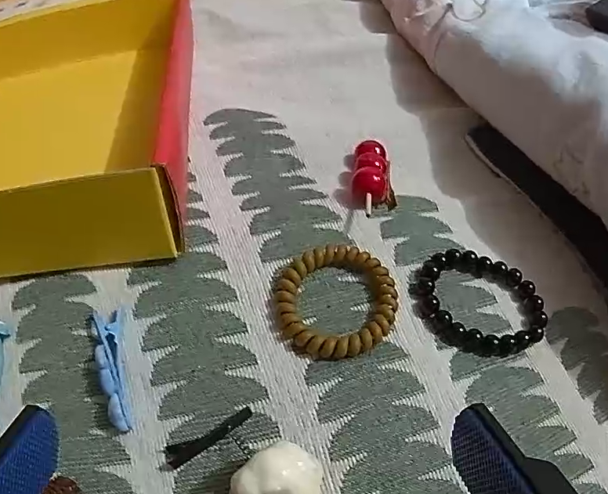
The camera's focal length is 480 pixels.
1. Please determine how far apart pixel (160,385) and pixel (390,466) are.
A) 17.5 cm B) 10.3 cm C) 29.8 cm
B) 10.3 cm
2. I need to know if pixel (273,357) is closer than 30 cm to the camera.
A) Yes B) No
A) Yes
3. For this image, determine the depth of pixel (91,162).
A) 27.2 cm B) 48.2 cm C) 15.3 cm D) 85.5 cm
A) 27.2 cm
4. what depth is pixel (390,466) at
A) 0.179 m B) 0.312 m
A) 0.179 m
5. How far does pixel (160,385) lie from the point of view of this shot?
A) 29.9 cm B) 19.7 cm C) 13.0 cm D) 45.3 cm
B) 19.7 cm
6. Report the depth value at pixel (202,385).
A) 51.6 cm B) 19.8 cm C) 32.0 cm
B) 19.8 cm
